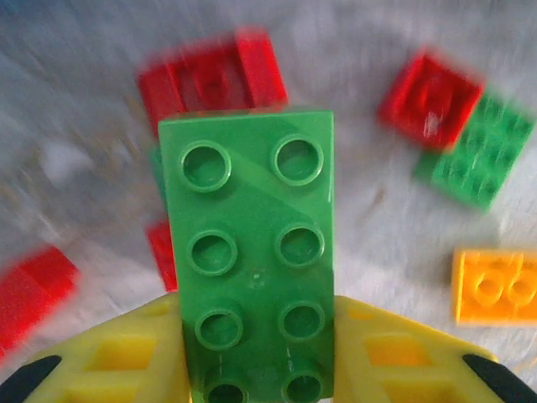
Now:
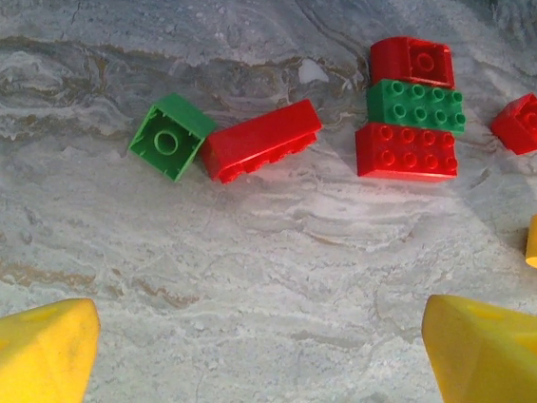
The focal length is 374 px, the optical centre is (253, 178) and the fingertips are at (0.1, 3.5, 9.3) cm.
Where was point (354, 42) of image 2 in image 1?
[113, 73]
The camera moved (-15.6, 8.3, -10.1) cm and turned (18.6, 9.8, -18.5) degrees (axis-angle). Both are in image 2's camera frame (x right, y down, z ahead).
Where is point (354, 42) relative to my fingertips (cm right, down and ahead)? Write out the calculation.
In image 1: (113, 73)
Lens distortion: small
Corrected for the turn = (113, 73) rotated by (-18.6, -9.8, 18.5) degrees = (69, 143)
Shift in x = 69 − 354 = -285 px
Pixels from centre = 69 − 253 = -184 px
Depth = (focal length × move right − pixels from centre × move ahead) ÷ shift = (374 × (-15.6) − (-184) × (-10.1)) ÷ (-285) = (-5834.4 − 1858.4) ÷ (-285) = -7692.8 ÷ (-285) = 27.0 cm
Right of the camera = (x − centre x) × depth ÷ focal length = (354 − 253) × 27.0 ÷ 374 = 7.3 cm
Down from the camera = (y − centre y) × depth ÷ focal length = (42 − 178) × 27.0 ÷ 374 = -9.8 cm
From the fingertips = (right, down, depth) − fingertips = (7.3, -9.8, 27.0) − (0.1, 3.5, 9.3) = (7.2, -13.3, 17.7) cm
Is that point where the fingertips would close? no
